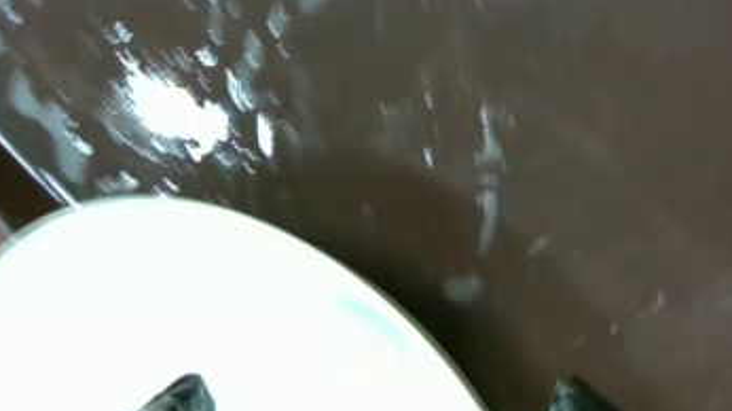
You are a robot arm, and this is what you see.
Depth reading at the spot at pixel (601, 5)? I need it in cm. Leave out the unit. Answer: 13.1
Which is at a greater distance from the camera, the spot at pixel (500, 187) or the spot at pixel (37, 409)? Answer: spot at pixel (37, 409)
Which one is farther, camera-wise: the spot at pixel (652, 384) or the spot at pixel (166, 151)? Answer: spot at pixel (166, 151)
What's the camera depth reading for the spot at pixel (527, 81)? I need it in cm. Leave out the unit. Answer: 14.1
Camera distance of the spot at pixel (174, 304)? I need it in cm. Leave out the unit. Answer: 18.6
